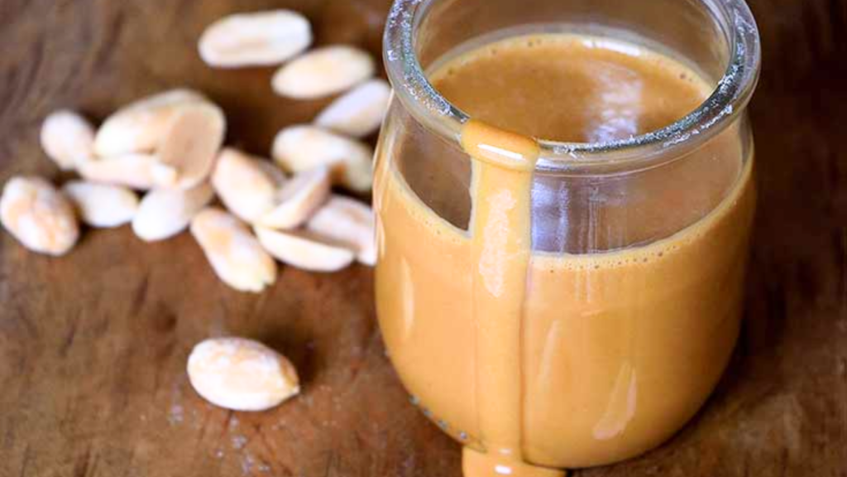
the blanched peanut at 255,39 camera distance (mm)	346
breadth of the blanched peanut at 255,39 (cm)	0.9
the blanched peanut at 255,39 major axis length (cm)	1.9
